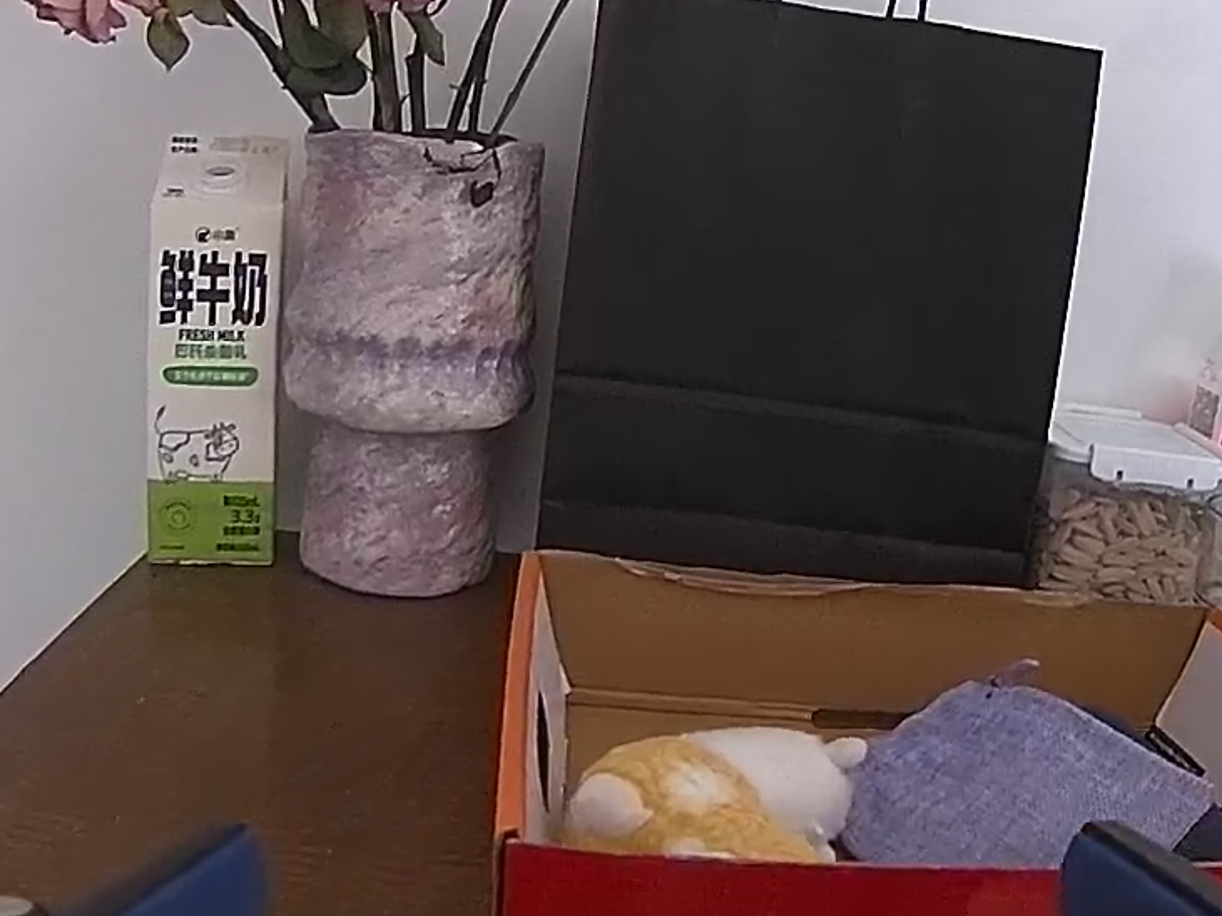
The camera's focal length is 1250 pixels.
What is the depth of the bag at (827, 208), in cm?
61.9
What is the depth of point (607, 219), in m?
0.598
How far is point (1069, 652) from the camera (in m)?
0.563
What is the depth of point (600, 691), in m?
0.552
